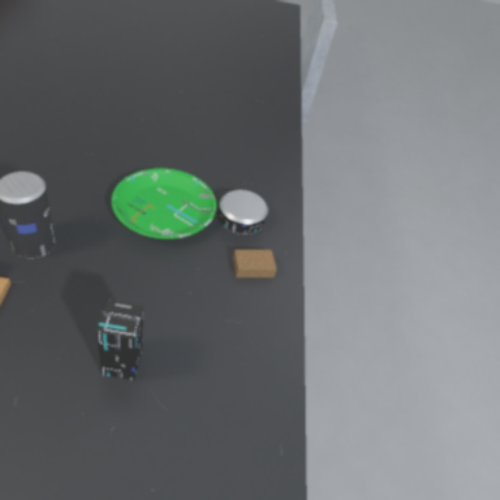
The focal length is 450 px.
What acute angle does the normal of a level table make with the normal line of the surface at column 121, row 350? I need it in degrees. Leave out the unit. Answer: 90
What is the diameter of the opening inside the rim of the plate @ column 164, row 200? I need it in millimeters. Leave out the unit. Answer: 172
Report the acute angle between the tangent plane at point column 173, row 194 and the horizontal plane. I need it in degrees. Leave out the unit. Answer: 1
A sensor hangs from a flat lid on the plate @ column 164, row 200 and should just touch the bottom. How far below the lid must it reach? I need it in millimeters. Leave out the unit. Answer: 19
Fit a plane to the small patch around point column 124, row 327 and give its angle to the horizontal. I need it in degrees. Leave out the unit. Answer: 0
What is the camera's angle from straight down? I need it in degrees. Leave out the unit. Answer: 44
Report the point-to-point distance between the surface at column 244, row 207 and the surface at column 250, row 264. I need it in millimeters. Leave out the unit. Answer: 119
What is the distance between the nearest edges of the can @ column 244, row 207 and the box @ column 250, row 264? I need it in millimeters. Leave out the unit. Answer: 51
